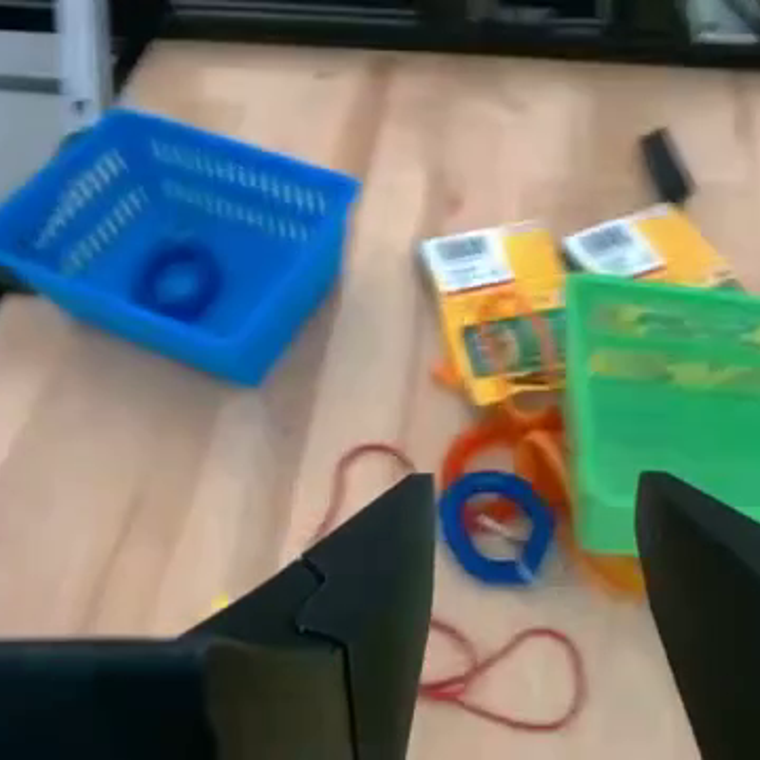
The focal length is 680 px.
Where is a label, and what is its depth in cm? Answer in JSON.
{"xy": [467, 256], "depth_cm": 37.2}
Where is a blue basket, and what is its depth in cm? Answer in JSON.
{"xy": [172, 231], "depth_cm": 39.3}
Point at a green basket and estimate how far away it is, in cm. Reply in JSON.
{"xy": [752, 393], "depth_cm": 33.1}
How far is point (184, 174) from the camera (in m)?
0.381
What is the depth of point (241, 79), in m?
0.477
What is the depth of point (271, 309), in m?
0.302
